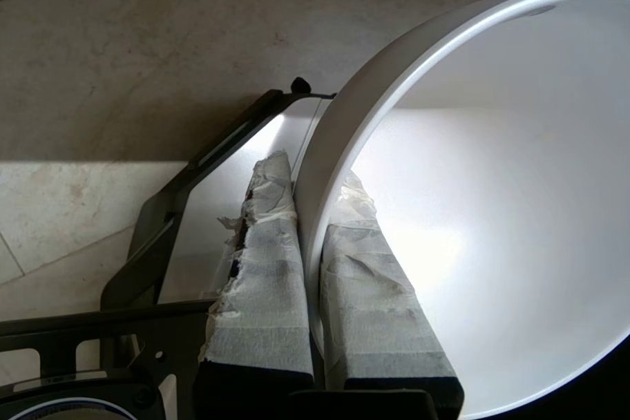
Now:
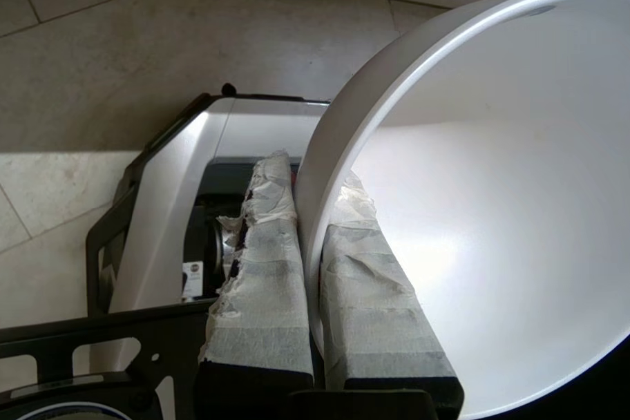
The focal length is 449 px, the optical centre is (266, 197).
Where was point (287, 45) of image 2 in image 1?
[357, 31]
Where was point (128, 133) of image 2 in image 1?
[155, 138]
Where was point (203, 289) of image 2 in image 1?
hidden
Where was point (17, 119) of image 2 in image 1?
[9, 115]
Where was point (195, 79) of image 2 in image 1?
[244, 69]
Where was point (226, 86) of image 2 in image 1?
[297, 82]
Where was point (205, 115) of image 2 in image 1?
[281, 119]
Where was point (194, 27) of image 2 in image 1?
[245, 3]
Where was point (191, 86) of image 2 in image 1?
[239, 79]
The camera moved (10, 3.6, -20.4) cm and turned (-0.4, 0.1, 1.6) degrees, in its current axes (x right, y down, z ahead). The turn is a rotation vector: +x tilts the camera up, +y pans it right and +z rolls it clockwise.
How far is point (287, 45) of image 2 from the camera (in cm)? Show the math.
Match in image 1: (357, 31)
Lens distortion: small
Without the rotation = (357, 31) rotated by (0.4, -0.1, -1.6) degrees = (352, 25)
Shift in x = 352 - 287 = 65 px
Pixels from centre = 352 - 266 = 86 px
Depth = (focal length * move right - pixels from centre * move ahead) / shift = (449 * 10 - 86 * (-20.4)) / 65 = (4490 - (-1754.4)) / 65 = 6244.4 / 65 = 96.1 cm
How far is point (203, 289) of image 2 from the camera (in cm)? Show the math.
Match in image 1: hidden, so can't triangulate
Depth by eye: about 74.5 cm
